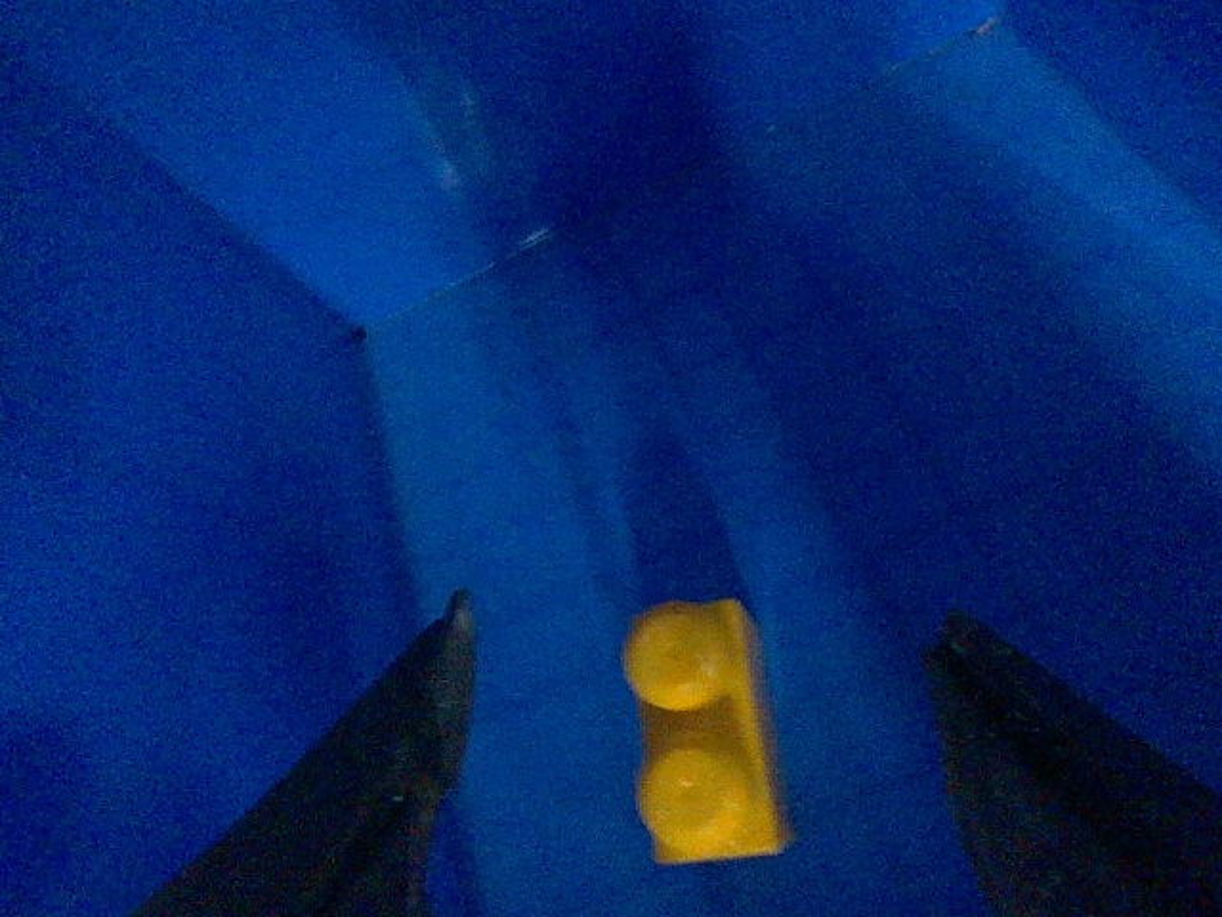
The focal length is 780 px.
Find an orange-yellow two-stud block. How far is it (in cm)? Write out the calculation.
Position in the image: (703, 730)
Edges: (678, 602), (721, 860)
Span in the image = sqrt((721 - 678)^2 + (860 - 602)^2) = 262 px
Physical span: about 6.5 cm
Distance = focal length * physical span / span in the image = 780 * 6.5 / 262 = 19.4 cm
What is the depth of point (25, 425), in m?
0.19
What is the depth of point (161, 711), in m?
0.19
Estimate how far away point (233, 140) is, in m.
0.26
